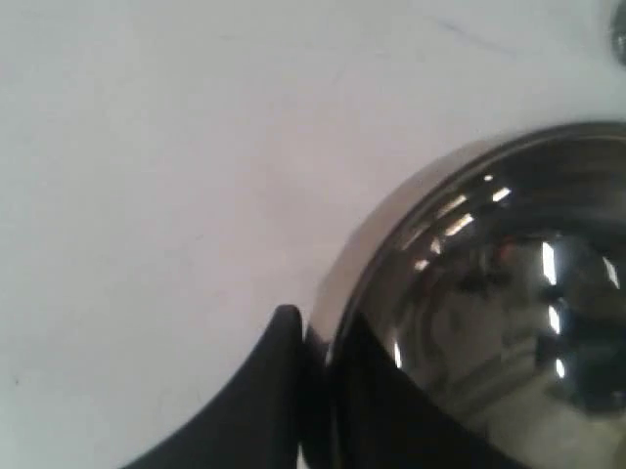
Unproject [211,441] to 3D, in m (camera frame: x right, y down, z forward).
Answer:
(-0.013, 0.030, 0.065)

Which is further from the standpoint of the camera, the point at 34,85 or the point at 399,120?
the point at 399,120

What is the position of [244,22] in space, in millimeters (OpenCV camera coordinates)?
(-21, -58, 148)

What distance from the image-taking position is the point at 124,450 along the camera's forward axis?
0.138 meters

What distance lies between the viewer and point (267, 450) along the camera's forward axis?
0.203 feet

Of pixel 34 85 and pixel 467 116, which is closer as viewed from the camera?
pixel 34 85

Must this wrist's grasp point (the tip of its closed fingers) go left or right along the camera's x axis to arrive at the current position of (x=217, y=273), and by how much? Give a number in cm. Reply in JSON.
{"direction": "left", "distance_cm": 3.0}

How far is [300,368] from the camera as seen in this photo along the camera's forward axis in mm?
91

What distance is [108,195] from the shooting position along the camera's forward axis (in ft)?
0.447

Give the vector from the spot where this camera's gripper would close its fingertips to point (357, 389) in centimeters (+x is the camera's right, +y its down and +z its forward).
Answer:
(0.6, -0.3, -4.0)

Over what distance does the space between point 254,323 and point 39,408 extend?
0.202 feet

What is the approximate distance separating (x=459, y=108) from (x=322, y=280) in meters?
0.077

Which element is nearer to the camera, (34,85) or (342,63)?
(34,85)

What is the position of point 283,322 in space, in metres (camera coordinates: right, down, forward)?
(-0.006, 0.024, 0.104)

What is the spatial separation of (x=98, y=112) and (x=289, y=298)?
0.256ft

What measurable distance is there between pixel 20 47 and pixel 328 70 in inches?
3.44

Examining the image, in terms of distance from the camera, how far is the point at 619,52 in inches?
7.49

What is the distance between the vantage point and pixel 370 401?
2.99 inches

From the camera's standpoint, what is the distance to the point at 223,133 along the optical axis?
0.146 metres

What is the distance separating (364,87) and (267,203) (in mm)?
51

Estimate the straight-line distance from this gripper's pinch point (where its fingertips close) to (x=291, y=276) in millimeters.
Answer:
37

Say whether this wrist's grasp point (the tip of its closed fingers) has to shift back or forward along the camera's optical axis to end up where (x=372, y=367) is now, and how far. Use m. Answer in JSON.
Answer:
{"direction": "back", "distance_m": 0.033}

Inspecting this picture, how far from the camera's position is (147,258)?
14.0 centimetres

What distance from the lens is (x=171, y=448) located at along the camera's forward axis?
0.063 meters

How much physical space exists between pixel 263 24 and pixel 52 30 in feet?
0.193
